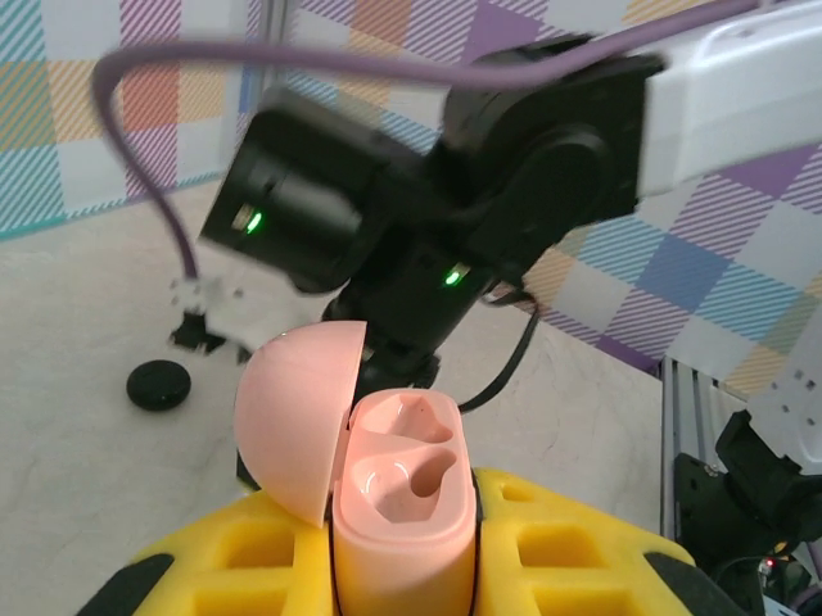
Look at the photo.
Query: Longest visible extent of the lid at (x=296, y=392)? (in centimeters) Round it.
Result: Roughly 3 cm
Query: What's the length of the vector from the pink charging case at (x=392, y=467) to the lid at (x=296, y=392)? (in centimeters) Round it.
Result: Roughly 2 cm
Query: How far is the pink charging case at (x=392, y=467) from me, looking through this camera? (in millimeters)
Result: Roughly 74 mm
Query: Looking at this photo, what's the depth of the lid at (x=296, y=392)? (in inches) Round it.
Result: Roughly 3 in
